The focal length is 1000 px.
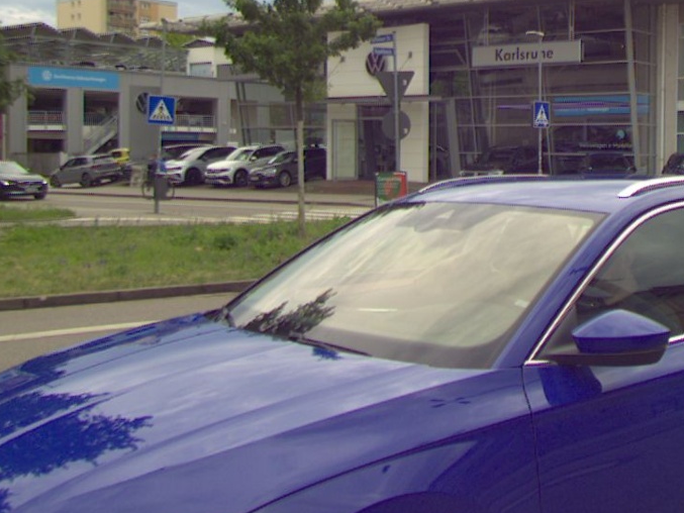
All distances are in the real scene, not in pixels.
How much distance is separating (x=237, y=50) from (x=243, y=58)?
15 centimetres

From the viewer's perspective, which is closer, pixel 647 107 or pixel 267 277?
pixel 267 277

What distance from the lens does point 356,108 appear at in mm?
41922

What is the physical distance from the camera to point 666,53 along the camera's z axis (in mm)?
35858

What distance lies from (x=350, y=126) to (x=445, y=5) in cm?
684

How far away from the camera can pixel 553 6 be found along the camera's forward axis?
40333 mm

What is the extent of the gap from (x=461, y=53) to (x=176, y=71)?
142 ft

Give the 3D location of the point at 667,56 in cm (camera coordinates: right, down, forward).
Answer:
(1211, -711, 3586)

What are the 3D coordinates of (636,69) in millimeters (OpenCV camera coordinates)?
(10596, -6433, 34824)

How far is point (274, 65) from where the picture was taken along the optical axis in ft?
56.1

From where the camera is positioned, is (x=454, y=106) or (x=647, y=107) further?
(x=454, y=106)

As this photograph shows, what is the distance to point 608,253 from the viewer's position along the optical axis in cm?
342

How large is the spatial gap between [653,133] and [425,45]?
9.40m

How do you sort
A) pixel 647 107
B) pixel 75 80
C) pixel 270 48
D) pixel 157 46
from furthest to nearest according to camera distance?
pixel 157 46 → pixel 75 80 → pixel 647 107 → pixel 270 48

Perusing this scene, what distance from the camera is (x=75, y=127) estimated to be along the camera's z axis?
71.7 metres

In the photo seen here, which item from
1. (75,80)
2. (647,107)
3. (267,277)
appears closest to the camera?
(267,277)

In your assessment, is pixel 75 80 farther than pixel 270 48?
Yes

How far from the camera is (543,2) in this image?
3689 cm

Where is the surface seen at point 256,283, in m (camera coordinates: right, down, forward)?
(-0.31, 0.09, 3.79)

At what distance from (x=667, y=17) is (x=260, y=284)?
116 ft

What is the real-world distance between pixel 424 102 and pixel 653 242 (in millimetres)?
36174

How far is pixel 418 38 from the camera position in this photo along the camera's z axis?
38956 millimetres

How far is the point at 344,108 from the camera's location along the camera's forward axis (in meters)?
42.2
